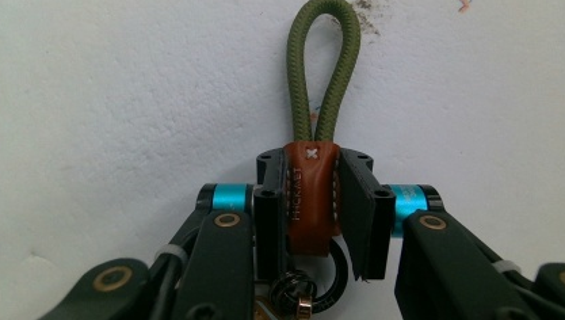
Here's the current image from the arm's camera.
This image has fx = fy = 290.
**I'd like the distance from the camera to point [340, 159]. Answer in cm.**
About 9.4 centimetres

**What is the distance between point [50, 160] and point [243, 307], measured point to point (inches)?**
About 4.1 inches

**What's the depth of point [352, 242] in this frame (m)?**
About 0.084 metres

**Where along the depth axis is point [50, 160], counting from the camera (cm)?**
About 11.0 centimetres

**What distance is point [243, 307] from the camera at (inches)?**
About 1.9 inches

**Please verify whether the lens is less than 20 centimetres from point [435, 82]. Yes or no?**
Yes

